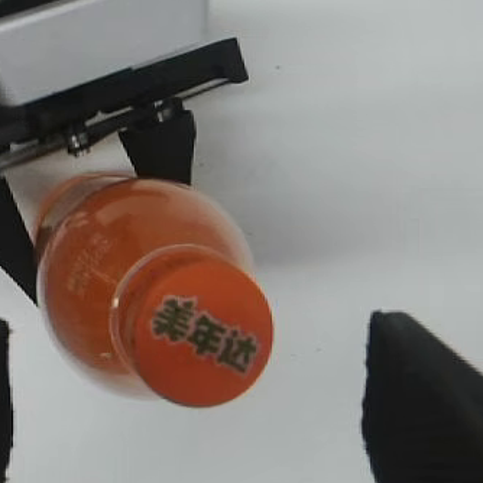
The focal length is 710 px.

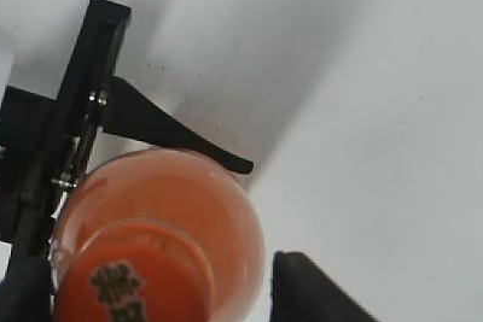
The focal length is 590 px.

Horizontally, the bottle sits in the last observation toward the left.
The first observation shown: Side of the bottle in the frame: left.
